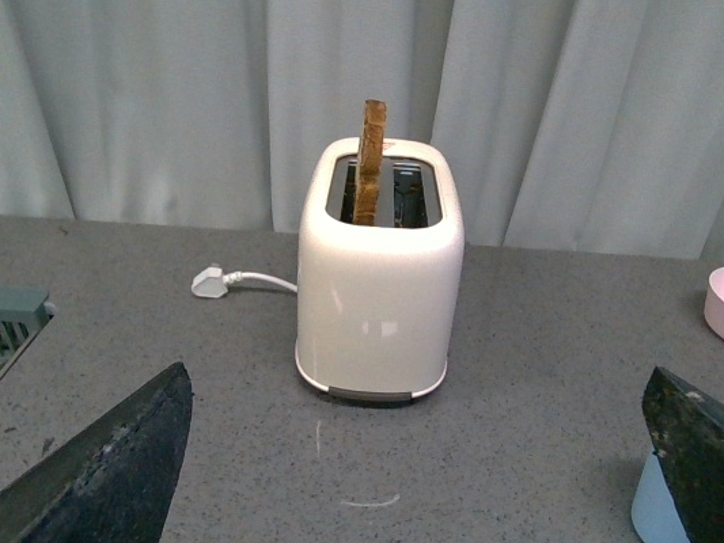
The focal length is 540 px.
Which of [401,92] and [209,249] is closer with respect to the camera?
[401,92]

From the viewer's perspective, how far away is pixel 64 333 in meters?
0.53

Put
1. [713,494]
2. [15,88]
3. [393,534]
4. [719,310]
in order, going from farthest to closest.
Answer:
[15,88], [719,310], [393,534], [713,494]

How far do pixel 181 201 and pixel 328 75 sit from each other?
0.26m

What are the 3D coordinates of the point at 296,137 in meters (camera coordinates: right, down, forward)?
(-0.079, -0.161, 0.658)

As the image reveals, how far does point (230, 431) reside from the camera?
43.5cm

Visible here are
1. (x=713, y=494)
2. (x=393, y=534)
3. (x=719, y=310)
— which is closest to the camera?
(x=713, y=494)

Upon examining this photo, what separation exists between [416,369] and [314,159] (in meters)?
0.33

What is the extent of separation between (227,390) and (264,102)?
357 mm

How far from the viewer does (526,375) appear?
510mm

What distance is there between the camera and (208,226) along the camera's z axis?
2.407 feet

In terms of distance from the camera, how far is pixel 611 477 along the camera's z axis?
0.42 meters

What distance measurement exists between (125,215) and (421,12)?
45.8cm

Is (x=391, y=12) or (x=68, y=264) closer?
(x=391, y=12)

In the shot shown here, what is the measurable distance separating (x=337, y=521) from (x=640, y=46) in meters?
0.56

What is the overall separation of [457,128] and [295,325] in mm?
296

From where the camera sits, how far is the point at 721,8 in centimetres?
55.6

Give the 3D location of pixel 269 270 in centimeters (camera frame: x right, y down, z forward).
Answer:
(-10.9, -0.1, 63.9)

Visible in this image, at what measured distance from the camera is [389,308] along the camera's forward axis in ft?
1.33

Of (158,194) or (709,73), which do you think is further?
(158,194)

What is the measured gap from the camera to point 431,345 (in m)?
0.43

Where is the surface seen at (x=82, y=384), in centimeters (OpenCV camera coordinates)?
(-24.5, 9.9, 47.0)

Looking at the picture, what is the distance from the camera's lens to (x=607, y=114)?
613 millimetres
